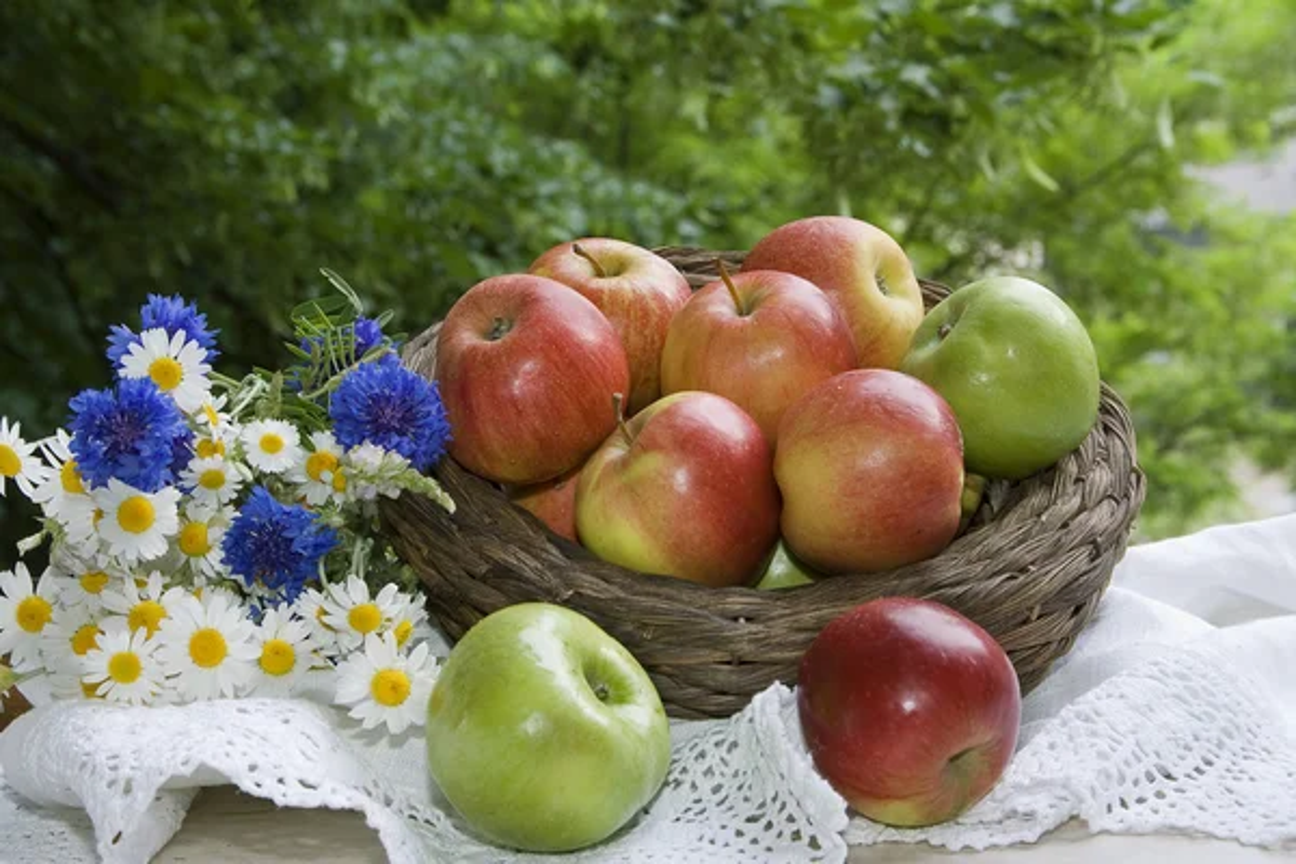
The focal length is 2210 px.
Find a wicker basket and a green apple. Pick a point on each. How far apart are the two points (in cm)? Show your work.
Wicker basket: pixel (772, 631), depth ≈ 75.6 cm
Green apple: pixel (545, 731), depth ≈ 70.0 cm
Difference in the image plane ≈ 7.9 cm
Depth difference = 75.6 − 70.0 = 5.6 cm
Straight-line distance = √(difference in the image plane² + depth difference²) = √(7.9² + 5.6²) = 9.7 cm
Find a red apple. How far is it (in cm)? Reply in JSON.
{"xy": [908, 709], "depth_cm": 71.2}
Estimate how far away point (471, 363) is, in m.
0.838
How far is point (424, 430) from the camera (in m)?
0.808
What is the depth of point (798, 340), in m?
0.846
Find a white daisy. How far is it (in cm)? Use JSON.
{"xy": [208, 649], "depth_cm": 76.7}
